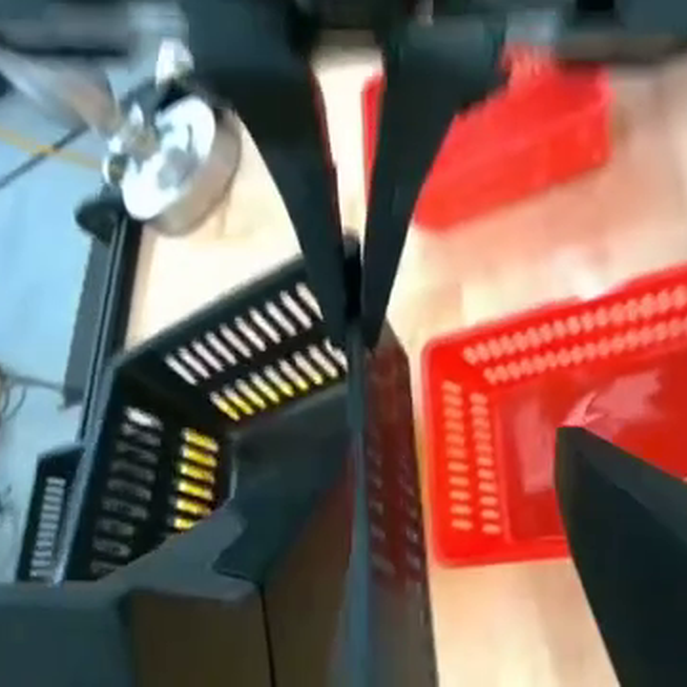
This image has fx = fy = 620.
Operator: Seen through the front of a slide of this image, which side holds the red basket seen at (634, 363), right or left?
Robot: right
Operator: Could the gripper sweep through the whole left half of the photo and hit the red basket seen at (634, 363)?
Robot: no
